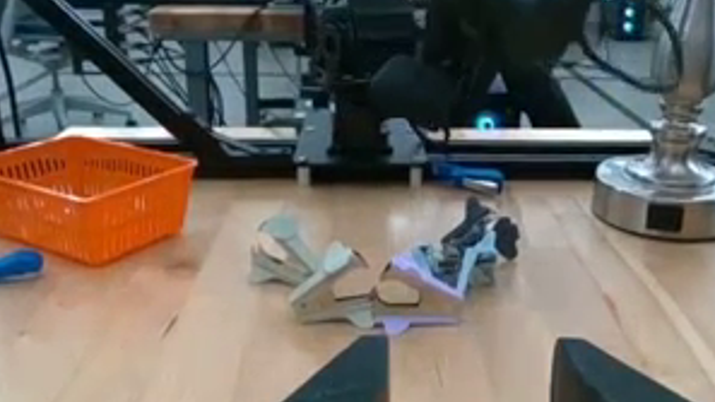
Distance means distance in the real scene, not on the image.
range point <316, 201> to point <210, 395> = 0.31 m
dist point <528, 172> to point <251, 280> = 0.33 m
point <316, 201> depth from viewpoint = 0.71 m
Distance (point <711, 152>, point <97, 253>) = 0.55 m
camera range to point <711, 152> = 0.73 m
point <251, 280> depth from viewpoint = 0.56 m
